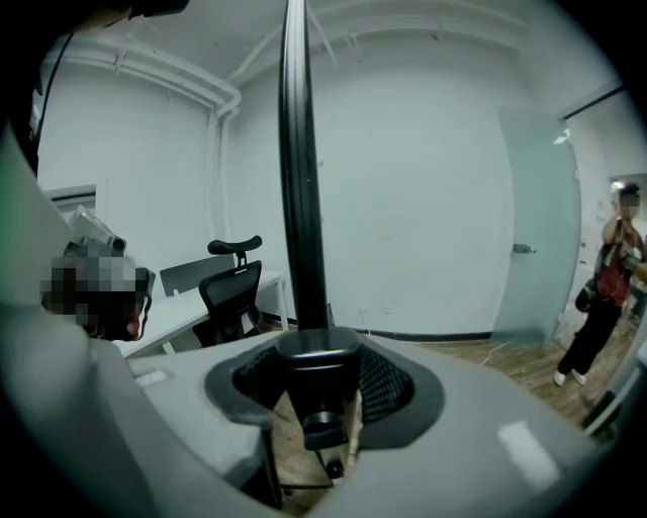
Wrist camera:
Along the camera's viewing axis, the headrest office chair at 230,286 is 89.9cm out.
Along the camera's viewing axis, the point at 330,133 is 119.1cm out.
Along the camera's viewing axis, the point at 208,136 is 119.7cm out.
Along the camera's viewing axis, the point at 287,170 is 8.1cm out.
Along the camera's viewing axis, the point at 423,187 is 106.5cm out.
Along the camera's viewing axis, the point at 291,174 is 8.1cm out.
